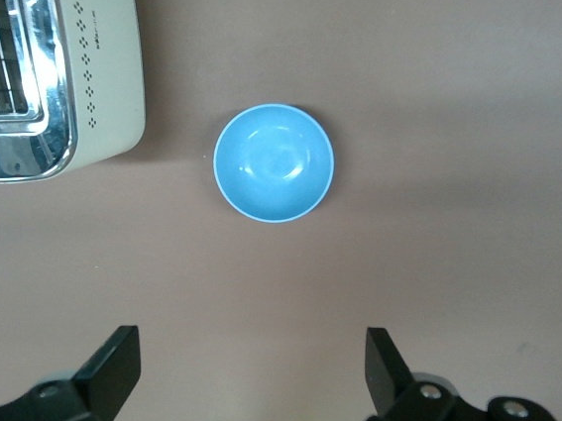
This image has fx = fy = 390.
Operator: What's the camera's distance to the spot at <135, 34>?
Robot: 408 mm
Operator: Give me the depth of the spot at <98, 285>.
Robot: 548 mm
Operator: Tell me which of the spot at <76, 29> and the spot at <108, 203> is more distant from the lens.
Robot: the spot at <108, 203>
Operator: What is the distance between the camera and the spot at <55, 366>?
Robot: 593 mm
